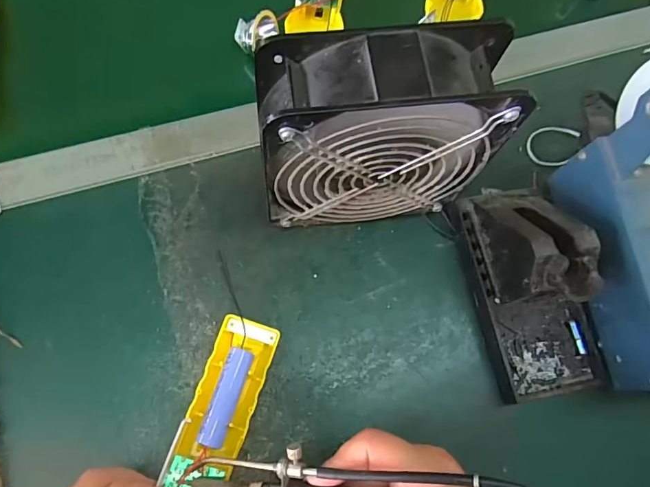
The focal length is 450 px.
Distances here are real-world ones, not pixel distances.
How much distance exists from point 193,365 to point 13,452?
0.136 m

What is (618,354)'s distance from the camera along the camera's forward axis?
329mm

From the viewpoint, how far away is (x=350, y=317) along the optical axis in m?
0.345

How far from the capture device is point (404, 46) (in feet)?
0.809

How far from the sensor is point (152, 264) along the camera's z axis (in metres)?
0.340

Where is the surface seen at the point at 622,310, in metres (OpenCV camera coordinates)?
(0.207, 0.048, 0.325)

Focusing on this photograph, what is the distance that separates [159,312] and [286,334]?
0.099 m

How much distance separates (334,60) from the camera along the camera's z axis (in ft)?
0.814

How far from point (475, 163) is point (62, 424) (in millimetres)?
335

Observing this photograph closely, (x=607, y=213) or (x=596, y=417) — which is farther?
(x=596, y=417)

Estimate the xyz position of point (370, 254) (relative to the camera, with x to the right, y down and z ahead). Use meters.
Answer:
(0.036, 0.009, 0.365)

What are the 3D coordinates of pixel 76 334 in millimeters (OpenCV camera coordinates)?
(-186, 68, 318)

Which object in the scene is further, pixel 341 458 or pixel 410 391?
pixel 410 391

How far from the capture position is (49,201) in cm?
34.9

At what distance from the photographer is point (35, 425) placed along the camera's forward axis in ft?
0.975

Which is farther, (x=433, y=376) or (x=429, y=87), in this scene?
(x=433, y=376)

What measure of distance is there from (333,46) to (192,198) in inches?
6.92

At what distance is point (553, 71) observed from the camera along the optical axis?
0.440 metres

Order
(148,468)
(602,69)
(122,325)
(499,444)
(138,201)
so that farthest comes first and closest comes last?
(499,444) → (602,69) → (138,201) → (122,325) → (148,468)

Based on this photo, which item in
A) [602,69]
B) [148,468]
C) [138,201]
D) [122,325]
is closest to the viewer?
[148,468]

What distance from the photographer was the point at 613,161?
33.0 centimetres

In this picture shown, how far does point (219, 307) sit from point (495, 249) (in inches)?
8.37

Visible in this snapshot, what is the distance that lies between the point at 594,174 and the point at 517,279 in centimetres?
10.2
